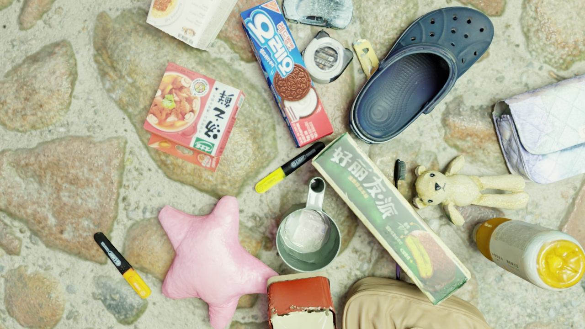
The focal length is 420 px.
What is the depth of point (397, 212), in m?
0.537
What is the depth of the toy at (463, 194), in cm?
60.4
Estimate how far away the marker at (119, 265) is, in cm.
63.0
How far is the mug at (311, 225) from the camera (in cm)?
58.5
